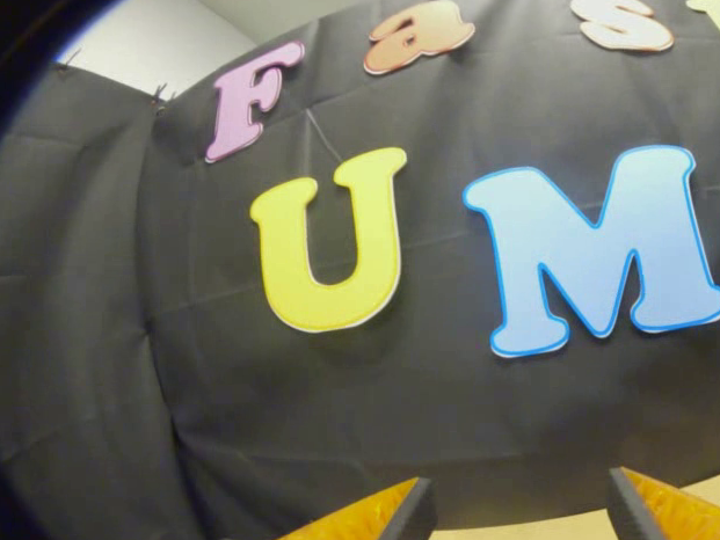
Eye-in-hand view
<question>Need depth of pixel x=516, y=228 from the camera. Answer in cm.</question>
<answer>I'd estimate 57.0 centimetres.</answer>
<question>Pixel x=444, y=467 is how far from the camera in cm?</question>
<answer>That's 58.8 centimetres.</answer>
<question>is pixel x=530, y=116 further away than 40 centimetres from cam</question>
<answer>yes</answer>
<question>Distance between pixel x=516, y=228 and pixel x=355, y=364 please
Answer in cm.</question>
<answer>Approximately 40.7 centimetres.</answer>
<question>How much further away from here is pixel x=355, y=364 than pixel x=569, y=370 in cm?</question>
<answer>Looks like 18.5 centimetres.</answer>
<question>Depth of pixel x=417, y=230 from the viewer in cm?</question>
<answer>The depth is 66.5 centimetres.</answer>
<question>Tell me how far it is between pixel x=417, y=230 and pixel x=444, y=467. Answer in cm.</question>
<answer>Somewhere around 50.3 centimetres.</answer>
<question>Find the depth of pixel x=393, y=349. Answer in cm.</question>
<answer>Maybe 65.8 centimetres.</answer>
